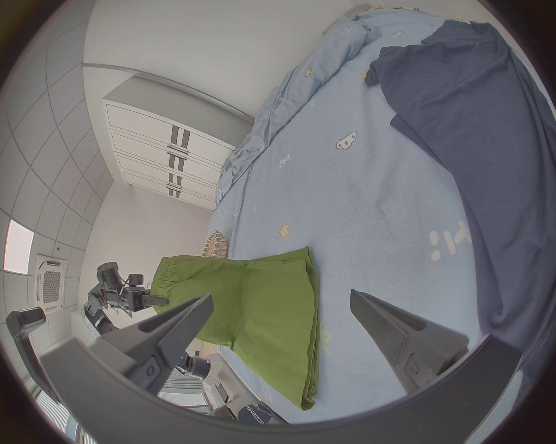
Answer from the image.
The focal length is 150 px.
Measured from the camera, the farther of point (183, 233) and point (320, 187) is point (183, 233).
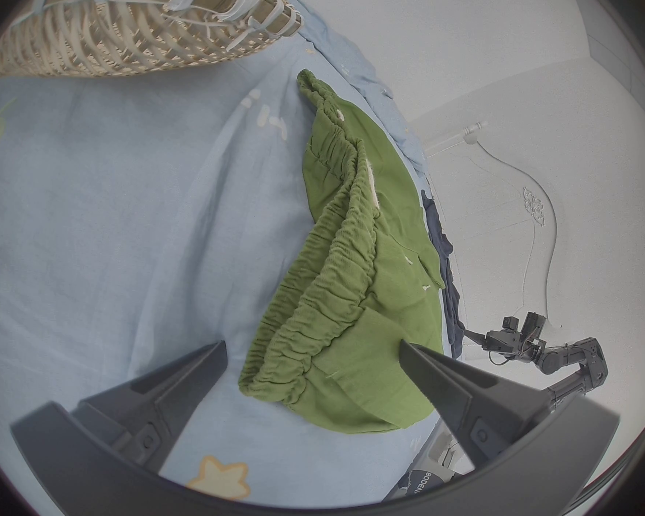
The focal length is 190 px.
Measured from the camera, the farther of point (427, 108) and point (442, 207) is point (427, 108).
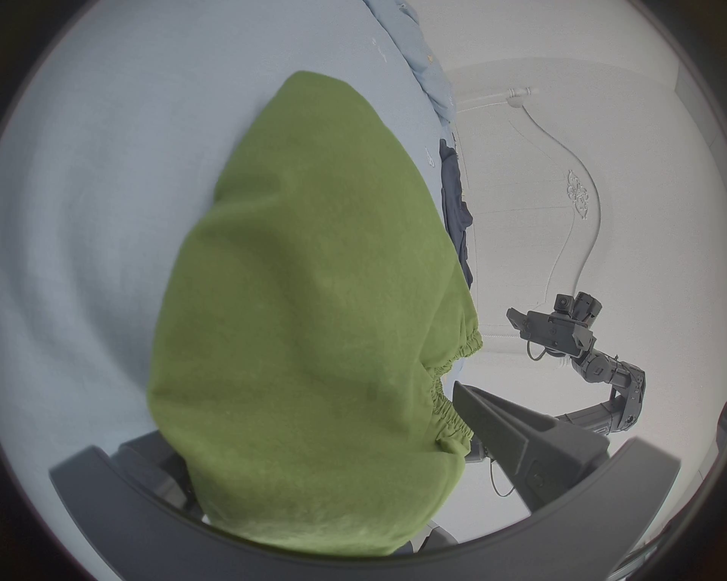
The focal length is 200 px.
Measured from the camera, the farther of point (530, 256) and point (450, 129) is point (450, 129).
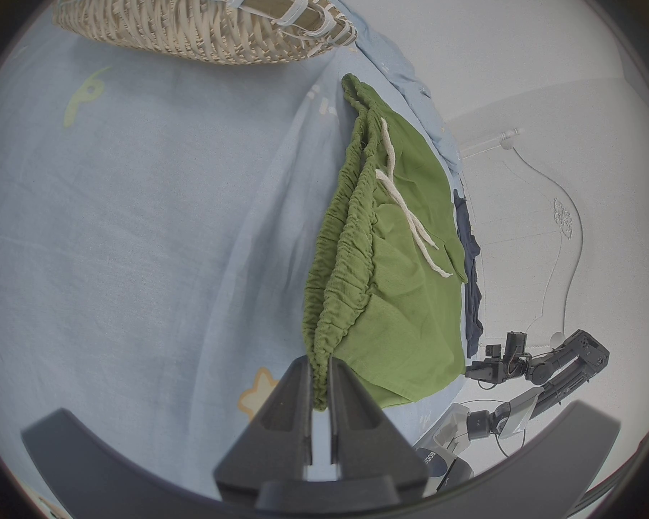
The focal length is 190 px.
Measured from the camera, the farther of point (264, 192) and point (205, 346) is point (264, 192).
